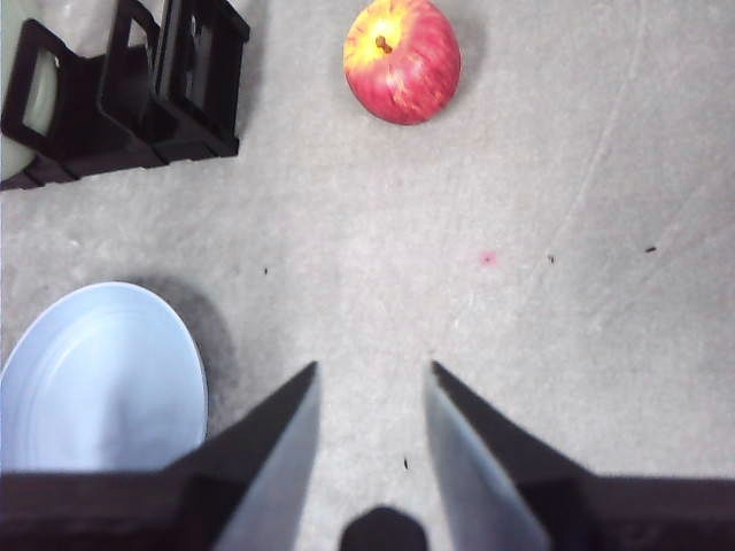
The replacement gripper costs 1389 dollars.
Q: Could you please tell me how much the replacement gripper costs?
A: The replacement gripper costs 1389 dollars.
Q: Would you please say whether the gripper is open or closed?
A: It is open
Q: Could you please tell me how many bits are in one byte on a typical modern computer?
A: Eight bits
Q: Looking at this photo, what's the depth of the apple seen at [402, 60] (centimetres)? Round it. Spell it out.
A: thirty-one centimetres
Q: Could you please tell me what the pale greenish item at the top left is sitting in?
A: A black slotted rack
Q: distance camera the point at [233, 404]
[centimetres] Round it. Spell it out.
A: thirty-seven centimetres
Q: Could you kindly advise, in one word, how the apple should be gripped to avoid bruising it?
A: Gently
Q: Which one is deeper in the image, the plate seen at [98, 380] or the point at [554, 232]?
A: the plate seen at [98, 380]
